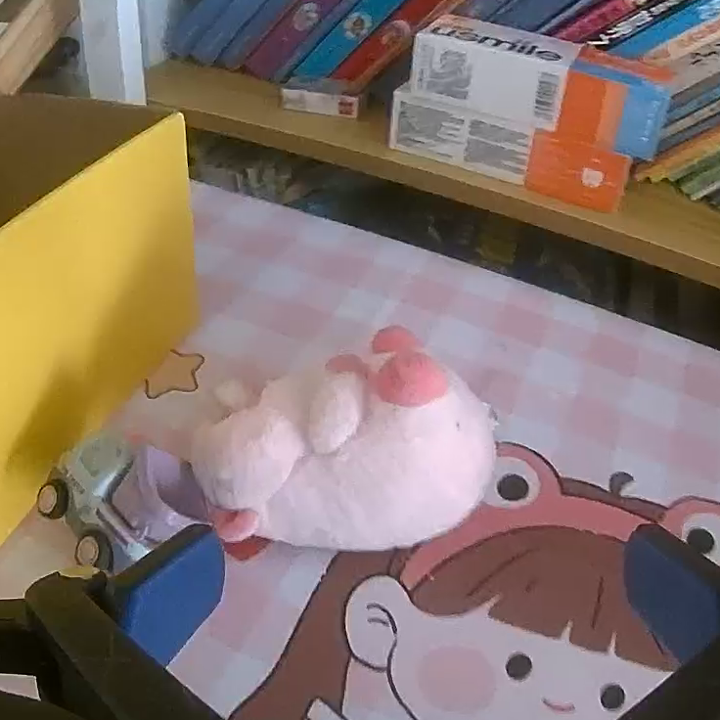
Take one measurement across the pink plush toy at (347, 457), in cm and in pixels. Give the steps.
Physical span: about 6.9 cm
Edges: (315, 367), (381, 549)
Apparent span = sqrt((381 - 315)^2 + (549 - 367)^2) = 194 px
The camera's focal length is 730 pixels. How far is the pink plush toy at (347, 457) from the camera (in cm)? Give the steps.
Distance = focal length * physical span / apparent span = 730 * 6.9 / 194 = 26.0 cm
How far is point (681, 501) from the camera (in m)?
0.31
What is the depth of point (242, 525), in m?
0.25
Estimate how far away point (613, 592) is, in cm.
27.7
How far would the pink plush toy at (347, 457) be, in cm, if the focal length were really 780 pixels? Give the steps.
Distance = focal length * physical span / apparent span = 780 * 6.9 / 194 = 27.7 cm
